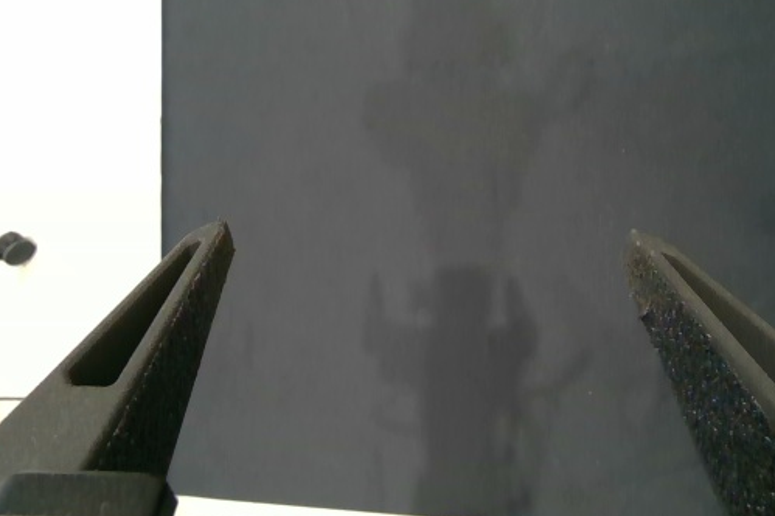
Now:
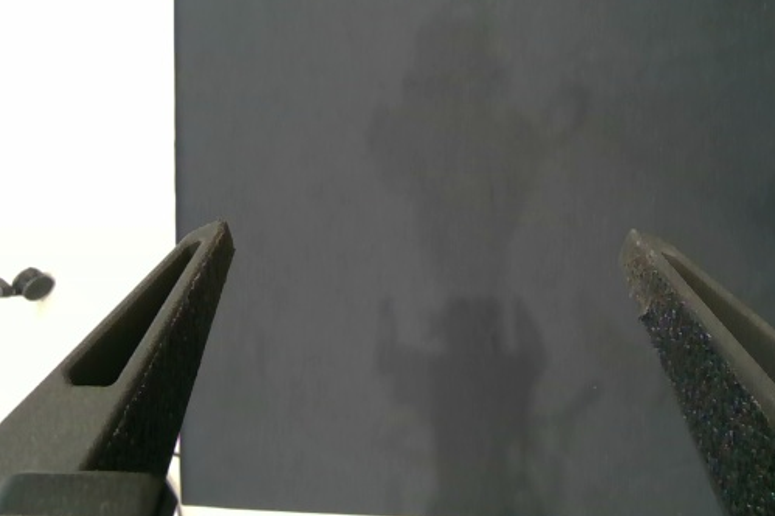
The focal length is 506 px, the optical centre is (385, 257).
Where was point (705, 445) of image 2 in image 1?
on the gripper
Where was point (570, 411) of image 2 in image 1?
[562, 409]
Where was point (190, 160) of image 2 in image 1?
[178, 134]
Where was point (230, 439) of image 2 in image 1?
[216, 423]
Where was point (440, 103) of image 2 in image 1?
[445, 86]
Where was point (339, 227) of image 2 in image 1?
[334, 212]
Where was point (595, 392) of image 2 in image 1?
[588, 392]
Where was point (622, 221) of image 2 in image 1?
[627, 220]
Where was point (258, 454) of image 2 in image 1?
[245, 439]
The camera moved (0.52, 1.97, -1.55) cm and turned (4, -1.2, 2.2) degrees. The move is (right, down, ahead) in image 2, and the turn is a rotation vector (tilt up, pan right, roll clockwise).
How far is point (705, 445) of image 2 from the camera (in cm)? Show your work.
Same point in image 1: it moves with the camera, so can't triangulate
Depth by eye ≈ 9.1 cm
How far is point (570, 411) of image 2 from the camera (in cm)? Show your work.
Same point in image 1: (562, 409)
Lens distortion: small
Without the rotation = (562, 409) rotated by (-4, 1.2, -2.2) degrees = (585, 442)
Parallax in y = 442 − 411 = 31 px
Pixels from centre = 442 − 257 = 185 px
Depth = (focal length × move down − pixels from centre × move ahead) / parallax = (506 × 1.97 − 185 × (-1.55)) / 31 = (996.82 − (-286.75)) / 31 = 1283.57 / 31 = 41.4 cm
